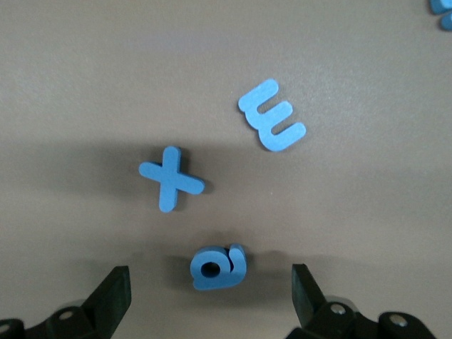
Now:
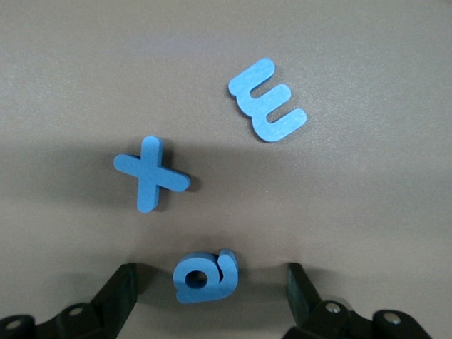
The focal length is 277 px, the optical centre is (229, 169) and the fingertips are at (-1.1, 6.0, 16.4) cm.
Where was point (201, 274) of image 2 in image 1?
[214, 265]
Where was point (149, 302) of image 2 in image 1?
[169, 288]
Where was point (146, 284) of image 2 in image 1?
[166, 271]
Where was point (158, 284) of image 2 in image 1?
[177, 272]
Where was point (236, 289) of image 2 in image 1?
[245, 277]
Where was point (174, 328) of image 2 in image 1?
[191, 310]
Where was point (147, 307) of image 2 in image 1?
[168, 291]
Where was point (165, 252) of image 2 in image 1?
[183, 245]
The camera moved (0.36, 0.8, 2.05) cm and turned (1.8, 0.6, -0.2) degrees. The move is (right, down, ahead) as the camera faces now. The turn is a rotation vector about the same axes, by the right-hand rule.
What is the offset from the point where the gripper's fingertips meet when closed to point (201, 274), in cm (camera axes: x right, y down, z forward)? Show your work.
Match in image 1: (214, 265)
Lens distortion: small
Without the rotation = (214, 265) rotated by (-1.8, -0.6, 0.2) degrees = (211, 275)
Disparity in x = 211 - 201 = 10 px
Pixels from centre = 211 - 229 = -18 px
Depth = (focal length · move right - pixels from centre · move ahead) / disparity = (277 · 0.36 - (-18) · 2.05) / 10 = (99.72 - (-36.9)) / 10 = 136.62 / 10 = 13.7 cm
Right of the camera = (x - centre x) · depth / focal length = (201 - 229) · 13.7 / 277 = -1.4 cm
Down from the camera = (y - centre y) · depth / focal length = (274 - 169) · 13.7 / 277 = 5.2 cm
From the fingertips = (right, down, depth) - fingertips = (-1.4, 5.2, 13.7) - (-1.1, 6.0, 16.4) = (-0.3, -0.8, -2.7) cm
Between the fingers? maybe
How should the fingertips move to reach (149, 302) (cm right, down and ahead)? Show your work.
Match in image 1: (169, 288)
Lens distortion: small
Without the rotation = (169, 288) rotated by (-1.8, -0.6, 0.2) degrees = (165, 299)
Disparity in x = 165 - 149 = 16 px
Pixels from centre = 165 - 229 = -64 px
Depth = (focal length · move right - pixels from centre · move ahead) / disparity = (277 · 0.36 - (-64) · 2.05) / 16 = (99.72 - (-131.2)) / 16 = 230.92 / 16 = 14.4 cm
Right of the camera = (x - centre x) · depth / focal length = (149 - 229) · 14.4 / 277 = -4.2 cm
Down from the camera = (y - centre y) · depth / focal length = (302 - 169) · 14.4 / 277 = 6.9 cm
From the fingertips = (right, down, depth) - fingertips = (-4.2, 6.9, 14.4) - (-1.1, 6.0, 16.4) = (-3.1, 0.9, -2.0) cm
Between the fingers? maybe
